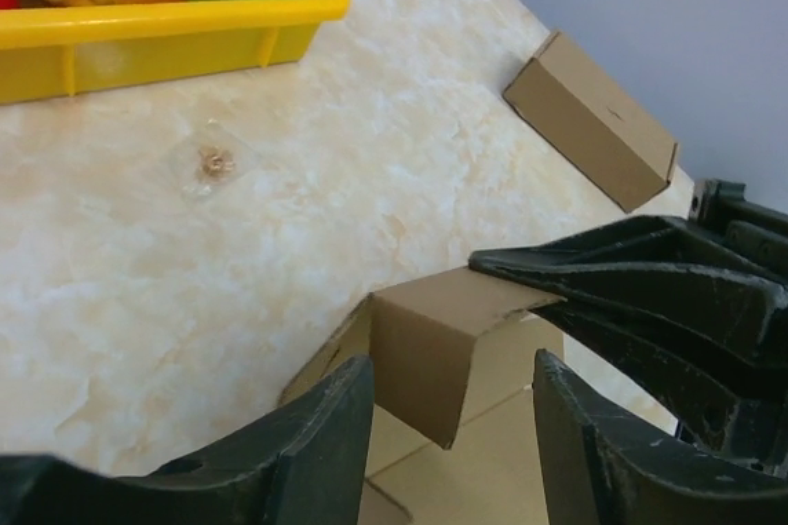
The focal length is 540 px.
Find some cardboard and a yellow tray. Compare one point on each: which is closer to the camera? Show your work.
Cardboard: pixel (561, 93), depth: about 50.9 cm
Yellow tray: pixel (80, 48), depth: about 26.9 cm
Comparison: 26.9 < 50.9
Closer: yellow tray
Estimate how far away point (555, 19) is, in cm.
69.4
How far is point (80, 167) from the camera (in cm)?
28.6
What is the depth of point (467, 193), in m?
0.442
